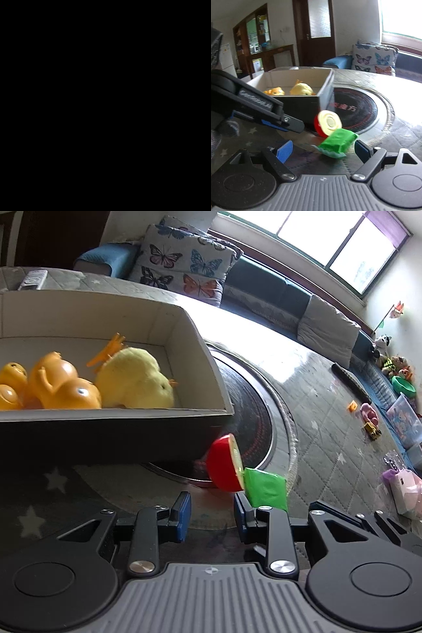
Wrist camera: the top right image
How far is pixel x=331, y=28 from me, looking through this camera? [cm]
Roughly 181.6 cm.
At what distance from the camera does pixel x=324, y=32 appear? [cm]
Pixel x=324, y=32 sits about 221.4 cm away.
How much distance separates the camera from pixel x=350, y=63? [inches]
61.5 in, roughly.
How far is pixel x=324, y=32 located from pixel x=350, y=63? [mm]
1195 mm or so.
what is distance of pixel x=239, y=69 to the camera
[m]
Somewhere near 3.789 m.
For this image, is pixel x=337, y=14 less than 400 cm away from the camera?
Yes
